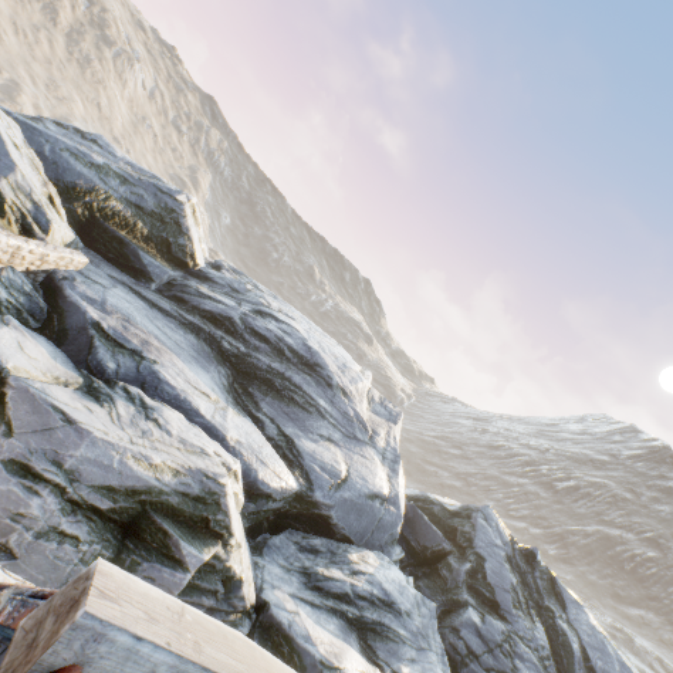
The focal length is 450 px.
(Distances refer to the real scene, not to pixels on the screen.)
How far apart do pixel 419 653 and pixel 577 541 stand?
2988 inches

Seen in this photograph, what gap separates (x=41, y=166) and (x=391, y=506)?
54.7ft

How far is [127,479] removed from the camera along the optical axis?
803 cm

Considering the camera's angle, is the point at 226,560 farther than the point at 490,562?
No

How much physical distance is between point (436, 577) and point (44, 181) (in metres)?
20.6

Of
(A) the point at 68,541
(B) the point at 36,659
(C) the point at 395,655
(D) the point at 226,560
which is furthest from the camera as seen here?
(C) the point at 395,655

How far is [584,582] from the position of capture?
66353 millimetres

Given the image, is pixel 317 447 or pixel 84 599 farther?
pixel 317 447

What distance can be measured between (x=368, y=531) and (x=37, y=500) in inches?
449

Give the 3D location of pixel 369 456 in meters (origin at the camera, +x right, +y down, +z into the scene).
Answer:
(1.40, 4.85, 18.23)

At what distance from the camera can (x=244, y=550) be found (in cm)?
1122

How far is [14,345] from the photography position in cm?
979

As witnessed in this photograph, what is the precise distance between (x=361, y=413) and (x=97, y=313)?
11.2 meters

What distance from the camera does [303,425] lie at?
56.2ft

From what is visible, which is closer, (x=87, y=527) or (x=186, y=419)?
(x=87, y=527)

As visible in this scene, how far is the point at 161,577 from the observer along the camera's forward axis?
8.09 m

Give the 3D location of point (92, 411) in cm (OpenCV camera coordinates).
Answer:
(-474, 147, 921)

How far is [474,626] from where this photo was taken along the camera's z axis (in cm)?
1591

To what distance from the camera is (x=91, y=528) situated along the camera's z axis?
7.75 metres

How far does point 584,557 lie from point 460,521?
217 ft

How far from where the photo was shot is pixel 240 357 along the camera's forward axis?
17.8 metres

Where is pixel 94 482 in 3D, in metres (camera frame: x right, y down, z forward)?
(-3.95, 2.40, 7.71)

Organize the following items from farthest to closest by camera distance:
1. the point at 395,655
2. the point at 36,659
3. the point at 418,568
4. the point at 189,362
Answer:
the point at 418,568 → the point at 189,362 → the point at 395,655 → the point at 36,659
